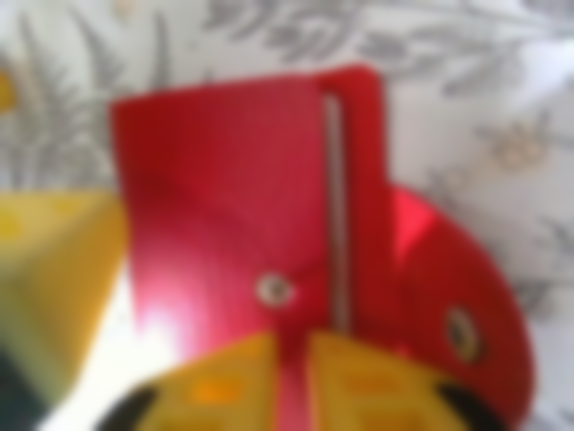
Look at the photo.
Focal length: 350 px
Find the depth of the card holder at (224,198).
9.6 centimeters
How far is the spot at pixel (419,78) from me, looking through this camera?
8.4 centimeters
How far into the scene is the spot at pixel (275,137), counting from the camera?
8.9 centimeters
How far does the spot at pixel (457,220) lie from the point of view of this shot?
8.4 centimeters
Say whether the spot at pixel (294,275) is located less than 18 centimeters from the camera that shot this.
Yes
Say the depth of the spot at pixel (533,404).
8.3 centimeters
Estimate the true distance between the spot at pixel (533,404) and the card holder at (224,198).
9.2 centimeters
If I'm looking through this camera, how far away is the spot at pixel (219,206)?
9.6 centimeters
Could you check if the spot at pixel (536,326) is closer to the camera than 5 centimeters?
No
